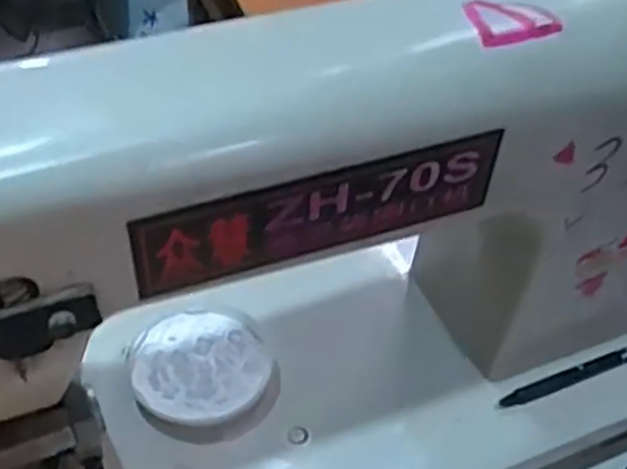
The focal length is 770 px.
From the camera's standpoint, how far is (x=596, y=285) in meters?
0.466

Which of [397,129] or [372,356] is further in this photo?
[372,356]

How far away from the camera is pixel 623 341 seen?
51.9 centimetres

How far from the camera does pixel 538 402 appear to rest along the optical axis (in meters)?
0.487

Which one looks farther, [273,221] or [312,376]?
[312,376]

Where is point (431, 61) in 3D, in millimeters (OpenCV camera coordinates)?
(48, -71, 327)

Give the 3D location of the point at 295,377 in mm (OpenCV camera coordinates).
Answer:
(-12, 92, 492)

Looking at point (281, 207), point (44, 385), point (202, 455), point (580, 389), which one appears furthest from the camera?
point (580, 389)

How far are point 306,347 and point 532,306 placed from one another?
0.148 meters

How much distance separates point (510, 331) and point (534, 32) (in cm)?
19.4

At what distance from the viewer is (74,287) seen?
0.967 feet

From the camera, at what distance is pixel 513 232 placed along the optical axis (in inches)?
17.11

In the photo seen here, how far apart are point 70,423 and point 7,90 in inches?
6.73

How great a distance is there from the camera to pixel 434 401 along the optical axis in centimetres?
48.7

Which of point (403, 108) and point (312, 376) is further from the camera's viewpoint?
point (312, 376)

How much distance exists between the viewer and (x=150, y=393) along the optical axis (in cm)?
47.3

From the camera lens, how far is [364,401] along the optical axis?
0.484 meters

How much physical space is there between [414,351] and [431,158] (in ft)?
0.704

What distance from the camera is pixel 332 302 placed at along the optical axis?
0.540 meters

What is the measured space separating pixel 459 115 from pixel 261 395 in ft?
0.770

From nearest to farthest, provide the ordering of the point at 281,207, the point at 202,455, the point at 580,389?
the point at 281,207 < the point at 202,455 < the point at 580,389

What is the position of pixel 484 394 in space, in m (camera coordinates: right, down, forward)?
(0.109, 0.103, 0.492)

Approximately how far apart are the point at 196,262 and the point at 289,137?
6.2cm
